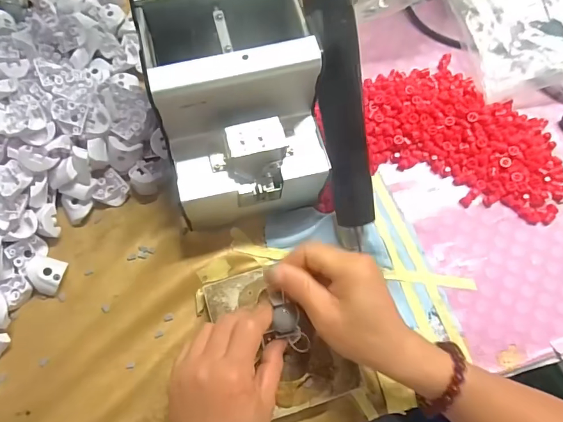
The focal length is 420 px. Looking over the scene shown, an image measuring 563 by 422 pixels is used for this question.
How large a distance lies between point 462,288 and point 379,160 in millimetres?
142

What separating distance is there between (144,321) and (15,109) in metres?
0.227

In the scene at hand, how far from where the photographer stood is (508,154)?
438 millimetres

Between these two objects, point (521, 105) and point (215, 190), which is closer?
point (215, 190)

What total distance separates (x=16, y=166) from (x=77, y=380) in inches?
7.84

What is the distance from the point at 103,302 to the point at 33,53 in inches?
10.48

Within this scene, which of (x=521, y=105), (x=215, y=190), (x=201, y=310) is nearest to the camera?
(x=215, y=190)

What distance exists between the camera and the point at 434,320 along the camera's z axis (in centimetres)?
38.3

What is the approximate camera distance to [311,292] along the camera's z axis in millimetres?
291

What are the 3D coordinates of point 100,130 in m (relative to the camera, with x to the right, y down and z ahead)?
(-0.172, -0.076, 0.386)

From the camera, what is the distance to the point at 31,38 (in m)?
0.429

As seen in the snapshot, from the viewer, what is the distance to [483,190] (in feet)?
1.415

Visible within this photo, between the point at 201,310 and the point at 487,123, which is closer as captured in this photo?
the point at 201,310

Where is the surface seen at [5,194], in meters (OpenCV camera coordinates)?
(-0.243, -0.015, 0.349)

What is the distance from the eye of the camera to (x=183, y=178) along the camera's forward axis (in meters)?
0.334

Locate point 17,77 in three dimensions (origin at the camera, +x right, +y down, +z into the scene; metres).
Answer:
(-0.260, -0.132, 0.394)

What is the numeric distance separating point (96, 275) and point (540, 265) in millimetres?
411

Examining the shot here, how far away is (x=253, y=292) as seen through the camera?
0.359 metres

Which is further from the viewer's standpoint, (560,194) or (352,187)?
(560,194)

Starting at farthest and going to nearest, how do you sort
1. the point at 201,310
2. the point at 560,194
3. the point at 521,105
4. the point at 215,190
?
the point at 521,105, the point at 560,194, the point at 201,310, the point at 215,190

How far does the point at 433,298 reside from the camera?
0.390 m

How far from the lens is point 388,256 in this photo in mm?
400

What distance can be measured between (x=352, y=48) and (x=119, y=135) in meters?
0.222
